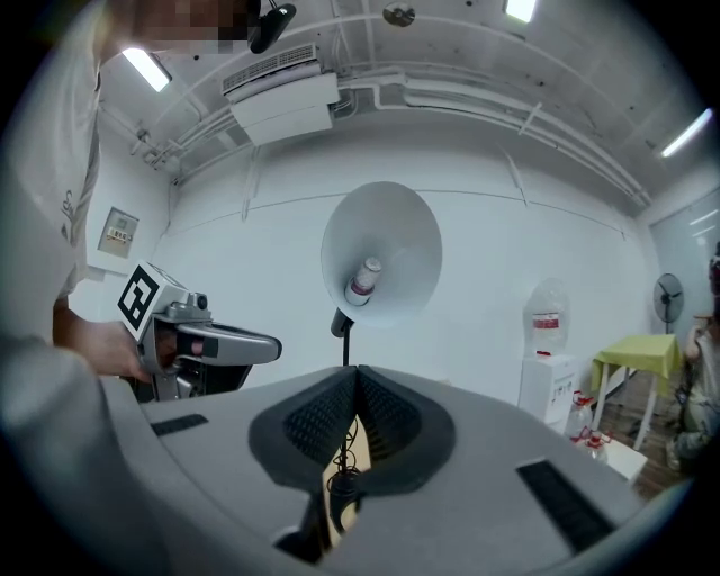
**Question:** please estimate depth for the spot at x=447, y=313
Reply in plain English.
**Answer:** Approximately 1.05 m.

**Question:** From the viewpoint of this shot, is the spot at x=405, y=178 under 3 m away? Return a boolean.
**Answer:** true

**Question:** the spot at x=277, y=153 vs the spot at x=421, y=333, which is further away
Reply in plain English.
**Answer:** The spot at x=277, y=153.

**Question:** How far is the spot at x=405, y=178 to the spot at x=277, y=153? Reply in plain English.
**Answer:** It comes to 1.48 m.

